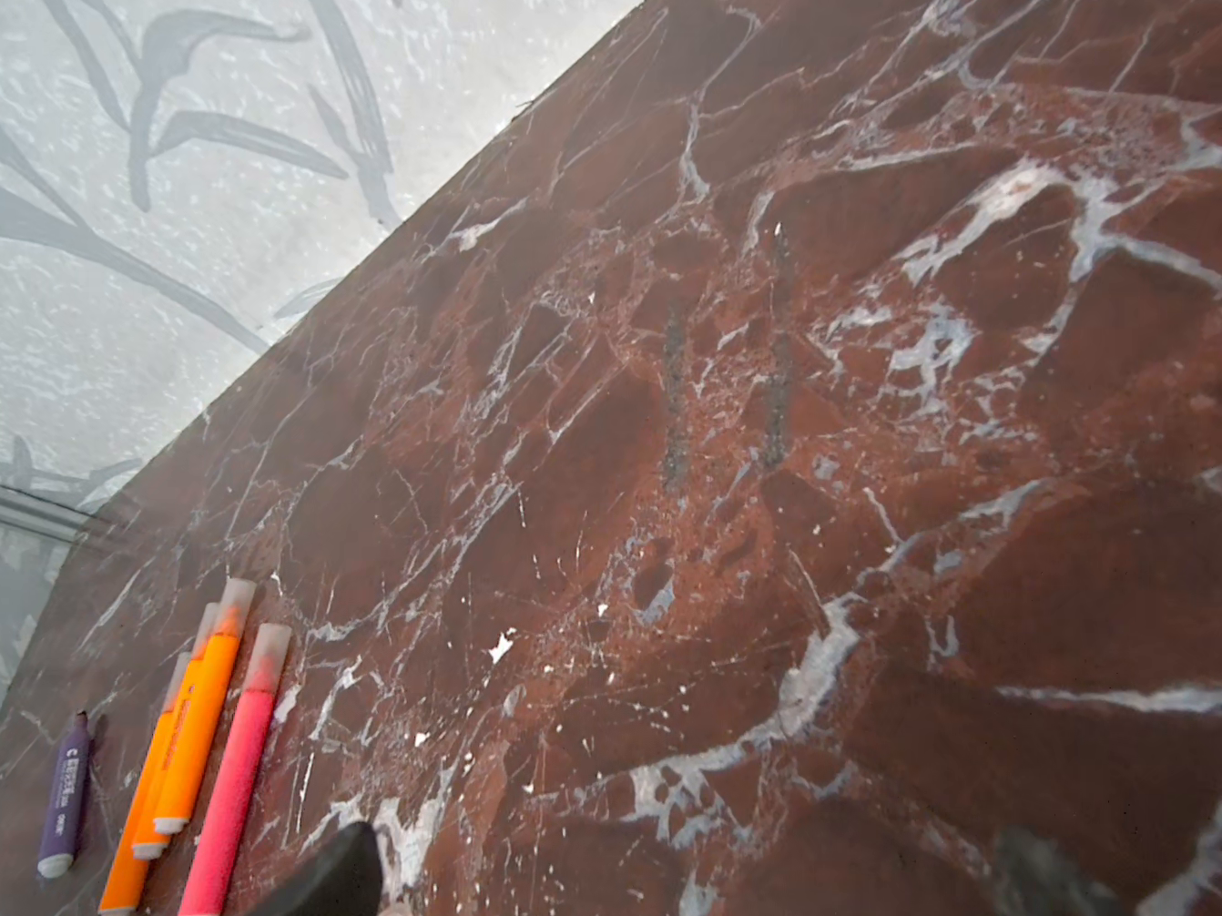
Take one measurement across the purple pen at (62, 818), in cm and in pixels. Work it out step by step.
Physical size ≈ 11.5 cm
Edge pixels: (54, 877), (79, 712)
Size in pixels = √((79 - 54)² + (877 - 712)²) = 167 px
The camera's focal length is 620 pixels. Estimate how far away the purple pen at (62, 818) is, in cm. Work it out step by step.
Distance = focal length × physical size / size in pixels = 620 × 11.5 / 167 = 42.7 cm
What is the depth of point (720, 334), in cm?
24.7
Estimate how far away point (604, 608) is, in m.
0.23
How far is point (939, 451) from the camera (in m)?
0.18
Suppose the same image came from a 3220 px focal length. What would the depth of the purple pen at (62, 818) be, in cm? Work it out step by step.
Distance = focal length × physical size / size in pixels = 3220 × 11.5 / 167 = 221.7 cm
